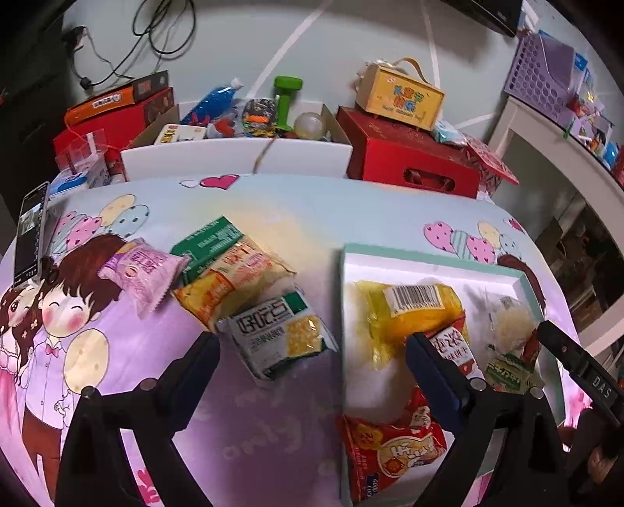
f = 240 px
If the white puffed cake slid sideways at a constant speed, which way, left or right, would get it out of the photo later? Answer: Left
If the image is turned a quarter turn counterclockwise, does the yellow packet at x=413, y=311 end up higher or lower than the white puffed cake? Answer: Lower
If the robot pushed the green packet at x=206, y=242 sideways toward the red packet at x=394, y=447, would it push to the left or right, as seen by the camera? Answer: Right
